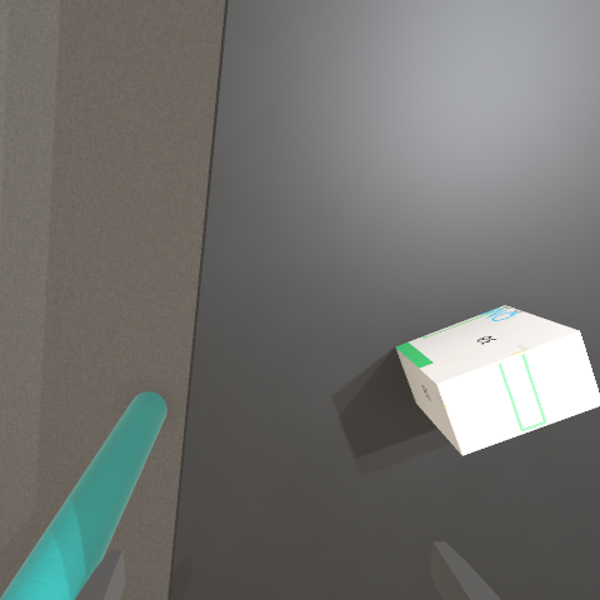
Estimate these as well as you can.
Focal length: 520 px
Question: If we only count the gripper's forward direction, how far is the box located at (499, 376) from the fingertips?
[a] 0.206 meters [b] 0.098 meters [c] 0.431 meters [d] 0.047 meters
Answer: [b]

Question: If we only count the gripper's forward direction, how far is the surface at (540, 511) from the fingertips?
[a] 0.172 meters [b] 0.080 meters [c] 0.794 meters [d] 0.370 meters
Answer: [a]

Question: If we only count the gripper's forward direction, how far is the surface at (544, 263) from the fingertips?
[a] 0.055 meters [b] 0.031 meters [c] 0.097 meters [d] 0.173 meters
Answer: [d]

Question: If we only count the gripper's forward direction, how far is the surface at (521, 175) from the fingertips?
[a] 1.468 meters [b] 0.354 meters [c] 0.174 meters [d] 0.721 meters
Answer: [c]

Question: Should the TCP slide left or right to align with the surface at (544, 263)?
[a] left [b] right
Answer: [b]

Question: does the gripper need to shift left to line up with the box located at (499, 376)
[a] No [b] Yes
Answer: [a]

